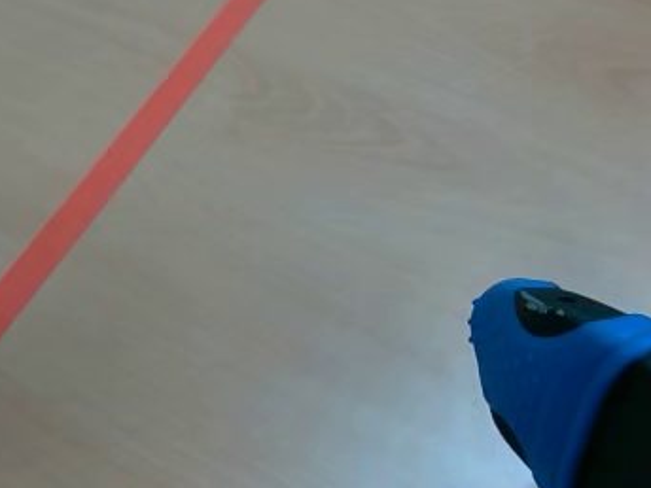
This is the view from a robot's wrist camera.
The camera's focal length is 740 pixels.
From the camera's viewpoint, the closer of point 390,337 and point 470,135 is point 390,337.
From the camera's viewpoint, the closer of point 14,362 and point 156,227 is point 14,362.
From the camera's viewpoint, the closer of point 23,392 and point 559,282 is point 23,392.
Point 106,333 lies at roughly 0.340 m from the camera.
